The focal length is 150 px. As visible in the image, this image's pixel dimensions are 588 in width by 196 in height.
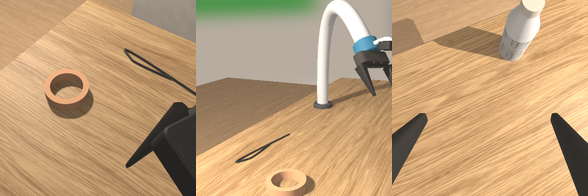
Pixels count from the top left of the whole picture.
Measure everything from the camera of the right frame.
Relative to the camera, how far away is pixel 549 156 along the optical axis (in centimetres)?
31.3

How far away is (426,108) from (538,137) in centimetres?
23.6

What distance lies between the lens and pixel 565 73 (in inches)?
13.16

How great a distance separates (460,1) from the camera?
4.286 feet

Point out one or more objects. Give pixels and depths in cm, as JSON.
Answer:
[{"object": "bottle", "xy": [520, 28], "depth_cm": 21.7}]

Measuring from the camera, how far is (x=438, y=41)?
0.326 m

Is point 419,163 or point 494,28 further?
point 494,28

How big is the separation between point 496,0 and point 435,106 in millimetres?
1342

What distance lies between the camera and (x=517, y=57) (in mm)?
310

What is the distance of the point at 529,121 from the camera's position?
12.52 inches

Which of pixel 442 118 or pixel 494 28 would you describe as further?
pixel 494 28

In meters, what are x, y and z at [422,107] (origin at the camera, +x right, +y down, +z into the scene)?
(-0.130, 0.019, 0.310)

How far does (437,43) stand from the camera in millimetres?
325

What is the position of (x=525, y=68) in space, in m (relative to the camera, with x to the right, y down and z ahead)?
(0.079, -0.064, 0.330)

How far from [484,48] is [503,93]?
4.14 inches

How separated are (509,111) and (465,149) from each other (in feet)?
0.382

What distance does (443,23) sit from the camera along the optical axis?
4.193 feet
